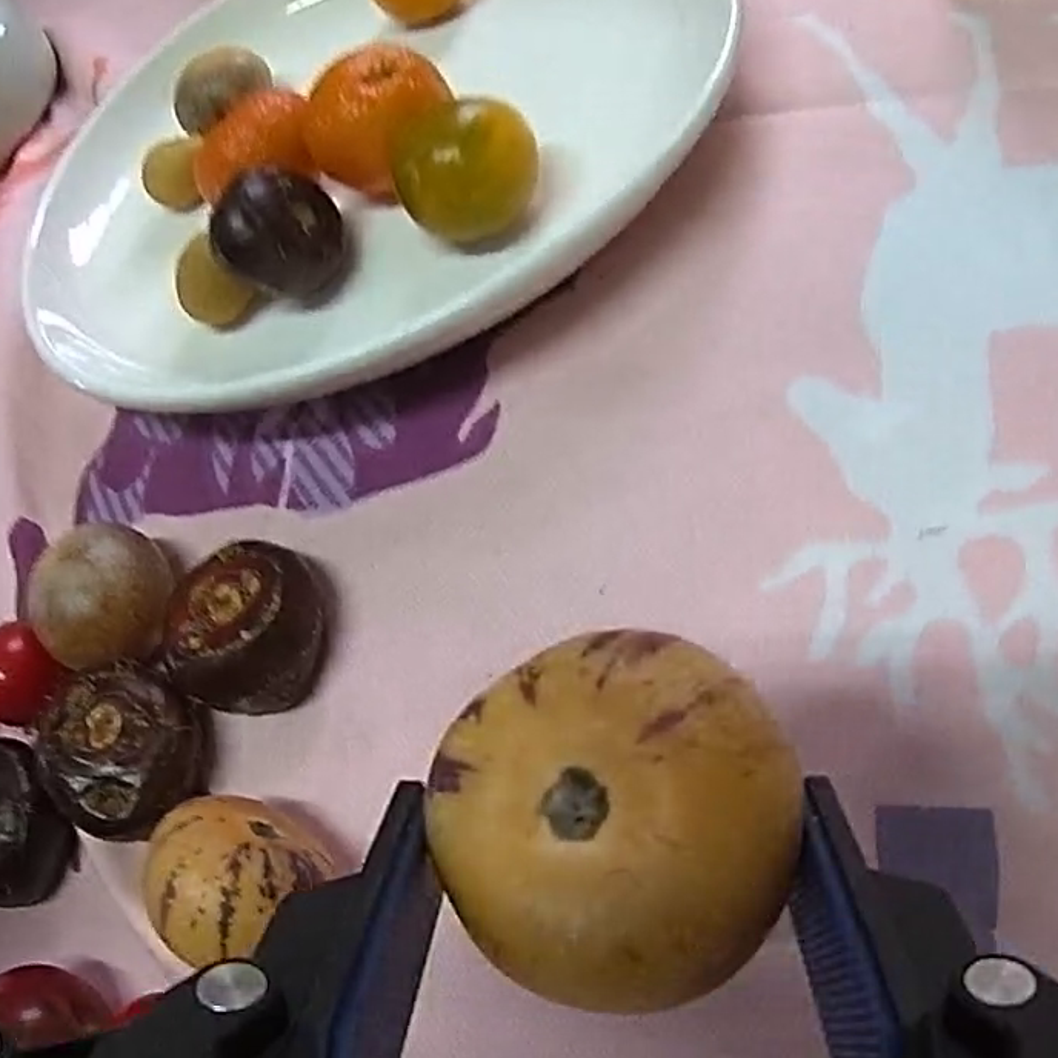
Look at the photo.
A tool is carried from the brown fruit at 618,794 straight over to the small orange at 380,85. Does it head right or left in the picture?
left
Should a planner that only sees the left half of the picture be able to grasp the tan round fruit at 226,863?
yes
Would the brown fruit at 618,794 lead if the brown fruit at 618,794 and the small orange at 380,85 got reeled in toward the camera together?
yes
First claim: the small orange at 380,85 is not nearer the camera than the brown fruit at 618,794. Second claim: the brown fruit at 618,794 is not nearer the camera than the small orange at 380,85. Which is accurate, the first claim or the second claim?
the first claim
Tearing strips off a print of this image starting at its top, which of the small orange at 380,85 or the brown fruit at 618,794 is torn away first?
the small orange
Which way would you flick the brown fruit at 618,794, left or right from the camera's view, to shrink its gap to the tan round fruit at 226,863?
left
